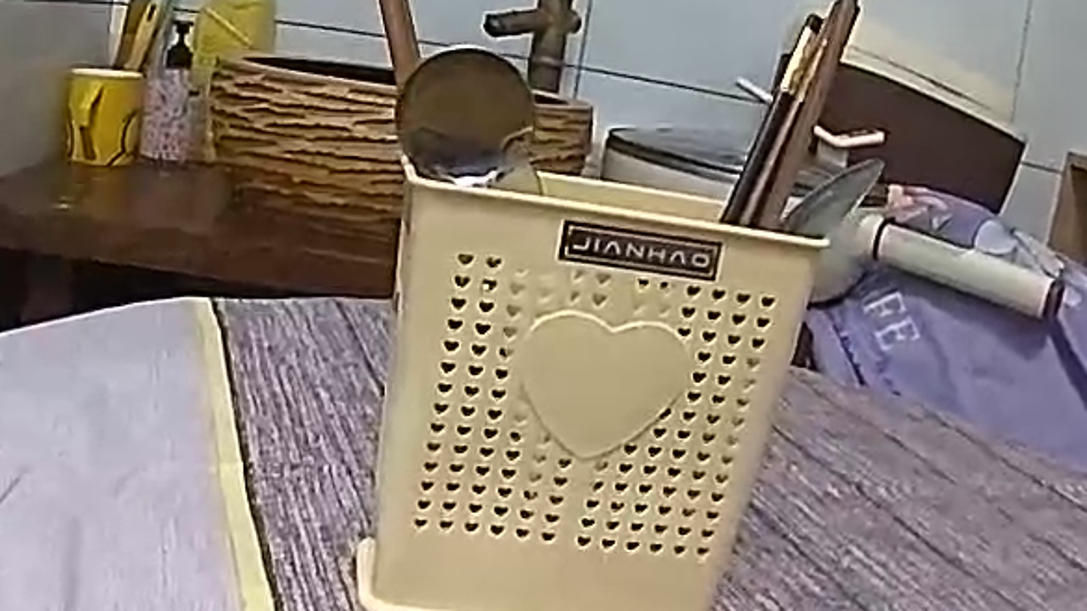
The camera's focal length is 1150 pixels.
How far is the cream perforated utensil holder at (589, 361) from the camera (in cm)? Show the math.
Real size ≈ 13.4 cm
Opposite edges: (390, 385), (767, 437)
Apparent size = √((767 − 390)² + (437 − 385)²) = 381 px
Distance = focal length × real size / apparent size = 1150 × 13.4 / 381 = 40.4 cm
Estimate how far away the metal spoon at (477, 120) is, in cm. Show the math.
Real size ≈ 4.6 cm
Opposite edges: (396, 120), (534, 120)
Apparent size = 534 − 396 = 138 px
Distance = focal length × real size / apparent size = 1150 × 4.6 / 138 = 38.3 cm
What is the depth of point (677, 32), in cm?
138.1
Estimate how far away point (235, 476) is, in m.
0.500
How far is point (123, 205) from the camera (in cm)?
106.9
